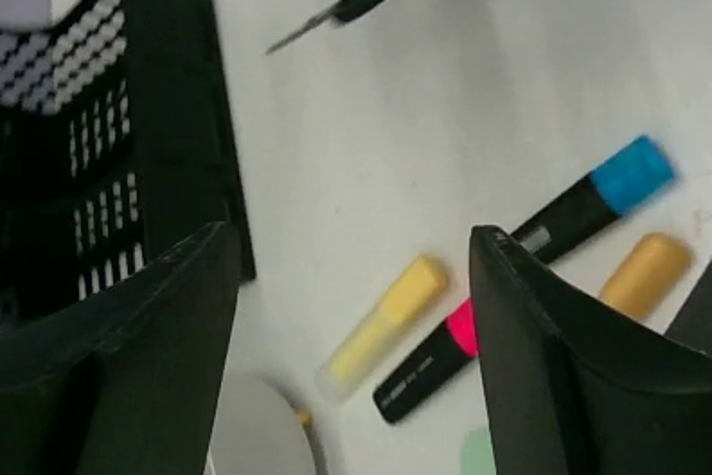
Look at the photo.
### Suppose the robot is aiming for the yellow highlighter located at (382,324) but is positioned above the orange highlighter located at (644,270) by mistake. To fix this, should it move right or left?
Left

### To reach the blue cap located at (633,175) starting at the yellow highlighter located at (382,324), which would be the wrong way to move in the image, left or right?
Left

